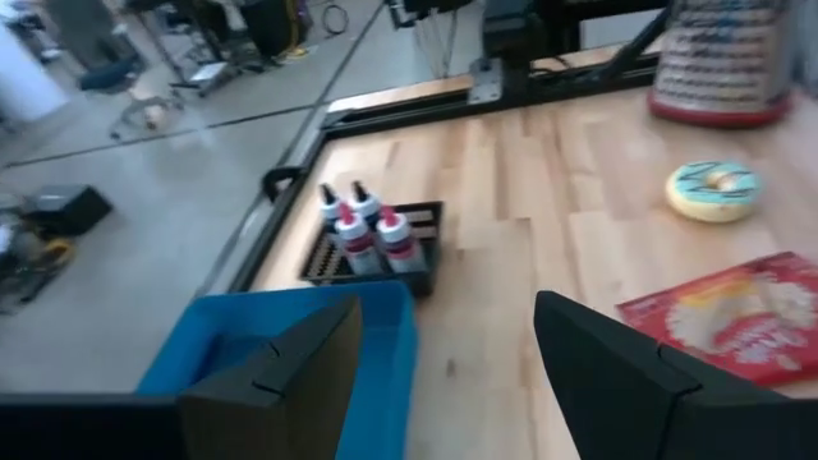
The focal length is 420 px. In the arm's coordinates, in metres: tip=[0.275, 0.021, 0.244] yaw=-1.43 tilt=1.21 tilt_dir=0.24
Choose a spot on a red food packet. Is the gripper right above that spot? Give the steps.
Red food packet: at (736, 317)
Going straight down, the gripper lands: below the image
Gap right in the image ≈ 0.196 m
Gap up in the image ≈ 0.135 m
Image right, in the arm's axes = (cos(yaw), sin(yaw)) = (cos(-1.43), sin(-1.43)) = (0.140, -0.990)
Image up, in the arm's axes = (-sin(yaw), cos(yaw)) = (0.990, 0.140)
Move = gap right × image right + gap up × image up = 0.196 × (0.140, -0.990) + 0.135 × (0.990, 0.140) = (0.161, -0.175) m
Goal = tip + move = (0.275, 0.021) + (0.161, -0.175) = (0.436, -0.154) m
Length of the move = √(0.161² + (-0.175)²) = 0.238 m
Lined up (within 0.02 m)? 0.238 ≥ 0.02, so no
